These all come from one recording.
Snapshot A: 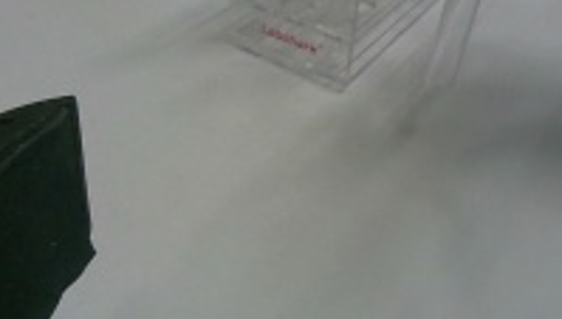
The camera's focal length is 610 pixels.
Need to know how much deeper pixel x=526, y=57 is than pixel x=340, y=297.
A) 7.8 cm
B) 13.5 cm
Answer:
B) 13.5 cm
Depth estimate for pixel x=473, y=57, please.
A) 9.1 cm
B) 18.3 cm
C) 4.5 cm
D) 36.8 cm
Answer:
D) 36.8 cm
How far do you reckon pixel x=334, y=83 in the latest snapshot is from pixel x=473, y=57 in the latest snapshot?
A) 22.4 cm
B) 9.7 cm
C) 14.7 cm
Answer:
B) 9.7 cm
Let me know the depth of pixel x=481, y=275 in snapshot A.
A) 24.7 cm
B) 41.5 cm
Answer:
A) 24.7 cm
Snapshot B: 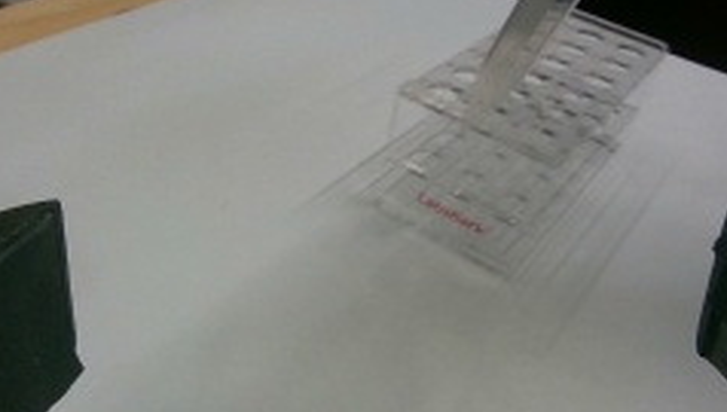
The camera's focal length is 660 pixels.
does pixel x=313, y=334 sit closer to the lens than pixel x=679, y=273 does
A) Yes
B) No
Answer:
A) Yes
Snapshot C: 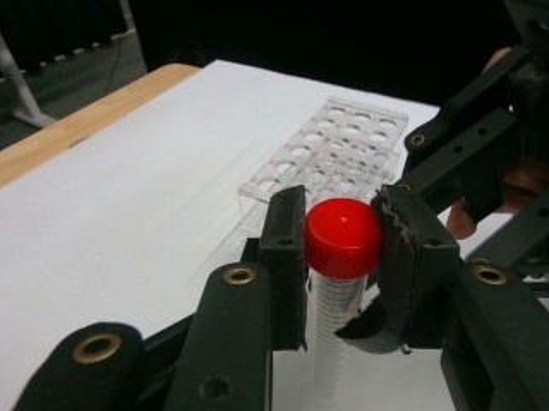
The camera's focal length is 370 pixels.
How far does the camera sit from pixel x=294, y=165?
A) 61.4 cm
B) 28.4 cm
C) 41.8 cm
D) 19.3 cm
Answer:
B) 28.4 cm
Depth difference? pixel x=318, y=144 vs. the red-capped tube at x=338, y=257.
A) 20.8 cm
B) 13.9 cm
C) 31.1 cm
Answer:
A) 20.8 cm
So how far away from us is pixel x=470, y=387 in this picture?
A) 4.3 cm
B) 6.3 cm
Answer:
B) 6.3 cm
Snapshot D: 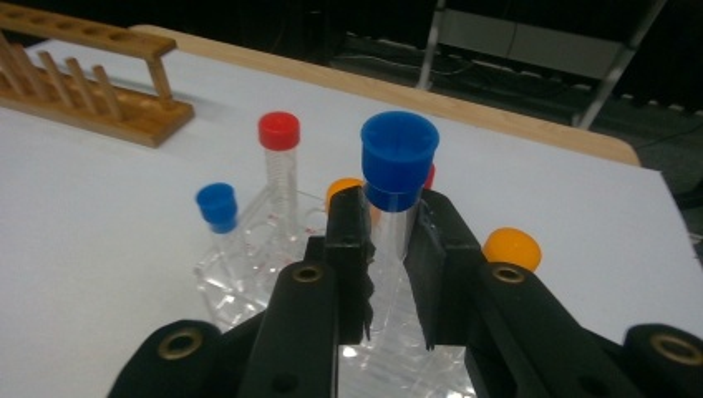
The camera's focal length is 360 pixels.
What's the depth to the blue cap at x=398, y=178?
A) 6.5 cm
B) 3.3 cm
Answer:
A) 6.5 cm
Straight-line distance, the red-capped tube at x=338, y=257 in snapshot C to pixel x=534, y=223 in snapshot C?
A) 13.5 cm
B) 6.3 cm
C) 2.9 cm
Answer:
B) 6.3 cm
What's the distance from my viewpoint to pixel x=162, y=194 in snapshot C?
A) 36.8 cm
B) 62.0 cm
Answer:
A) 36.8 cm
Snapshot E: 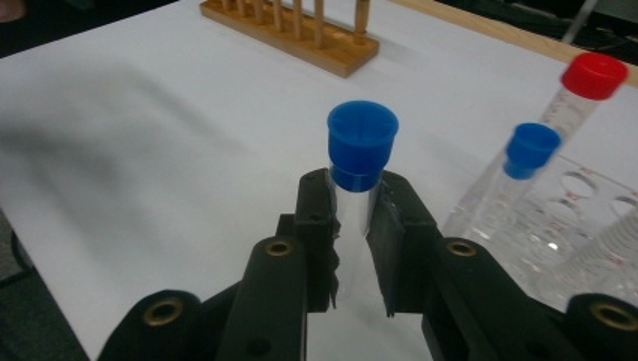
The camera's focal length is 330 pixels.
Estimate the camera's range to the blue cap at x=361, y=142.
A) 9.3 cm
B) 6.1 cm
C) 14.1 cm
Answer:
B) 6.1 cm
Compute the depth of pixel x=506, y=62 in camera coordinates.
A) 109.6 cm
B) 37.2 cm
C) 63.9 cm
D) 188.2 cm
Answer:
B) 37.2 cm
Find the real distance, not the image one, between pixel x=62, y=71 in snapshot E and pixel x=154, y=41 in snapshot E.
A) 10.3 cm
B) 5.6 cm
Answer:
A) 10.3 cm
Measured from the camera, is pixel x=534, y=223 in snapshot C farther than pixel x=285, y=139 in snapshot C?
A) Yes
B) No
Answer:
B) No
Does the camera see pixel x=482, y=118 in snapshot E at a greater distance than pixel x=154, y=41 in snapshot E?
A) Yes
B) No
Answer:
B) No
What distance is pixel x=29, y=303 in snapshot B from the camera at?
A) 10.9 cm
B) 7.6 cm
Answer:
B) 7.6 cm
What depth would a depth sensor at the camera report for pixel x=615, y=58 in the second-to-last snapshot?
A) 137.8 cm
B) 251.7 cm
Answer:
A) 137.8 cm
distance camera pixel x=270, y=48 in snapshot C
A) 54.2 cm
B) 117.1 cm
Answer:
B) 117.1 cm
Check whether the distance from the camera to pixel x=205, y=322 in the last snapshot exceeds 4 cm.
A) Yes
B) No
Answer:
A) Yes
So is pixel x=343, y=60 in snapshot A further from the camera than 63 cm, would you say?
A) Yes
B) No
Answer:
B) No
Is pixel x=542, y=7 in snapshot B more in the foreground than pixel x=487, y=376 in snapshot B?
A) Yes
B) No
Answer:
A) Yes
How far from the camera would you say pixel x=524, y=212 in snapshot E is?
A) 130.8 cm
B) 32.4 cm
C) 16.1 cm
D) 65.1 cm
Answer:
C) 16.1 cm
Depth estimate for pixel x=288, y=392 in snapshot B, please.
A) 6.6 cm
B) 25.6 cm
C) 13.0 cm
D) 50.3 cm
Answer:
B) 25.6 cm
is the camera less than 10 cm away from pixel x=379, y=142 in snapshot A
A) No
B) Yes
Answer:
A) No
